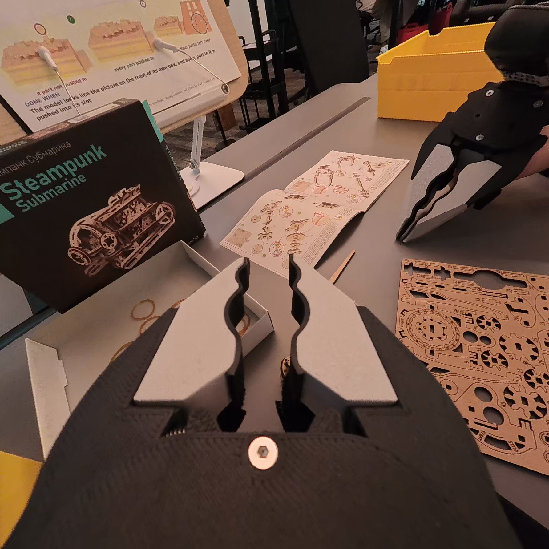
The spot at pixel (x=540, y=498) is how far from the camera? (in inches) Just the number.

5.5

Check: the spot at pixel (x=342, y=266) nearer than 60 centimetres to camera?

Yep

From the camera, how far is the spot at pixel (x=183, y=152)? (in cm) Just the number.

273.0

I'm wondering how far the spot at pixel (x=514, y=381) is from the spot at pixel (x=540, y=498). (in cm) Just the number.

6.6

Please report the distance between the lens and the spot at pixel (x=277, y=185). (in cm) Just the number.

42.9

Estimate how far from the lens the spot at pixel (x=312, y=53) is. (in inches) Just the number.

33.3

